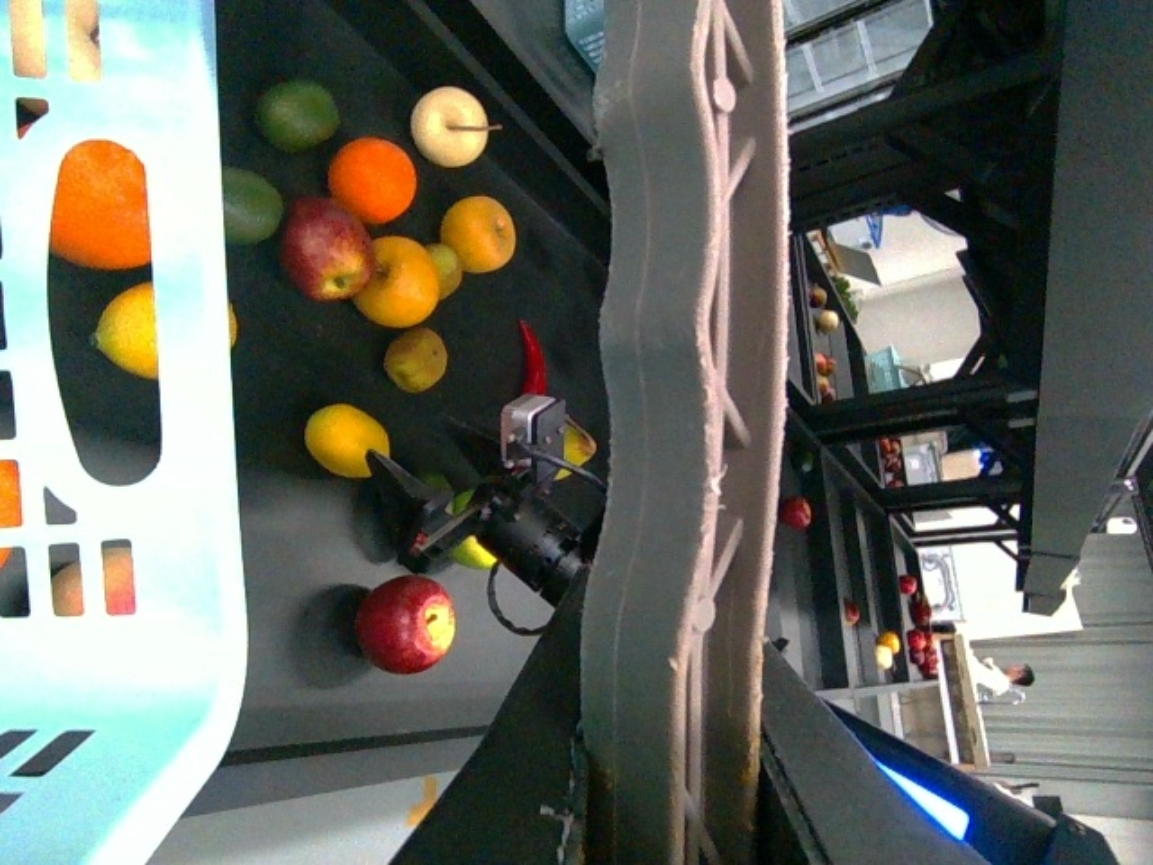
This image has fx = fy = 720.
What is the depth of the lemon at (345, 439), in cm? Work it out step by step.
Real size ≈ 6.1 cm
Endpoints: (317, 410), (370, 464)
Apparent size = √((370 − 317)² + (464 − 410)²) = 76 px
Distance = focal length × real size / apparent size = 720 × 6.1 / 76 = 57.8 cm
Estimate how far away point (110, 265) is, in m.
0.44
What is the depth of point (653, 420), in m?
0.07
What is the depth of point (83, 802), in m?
0.18
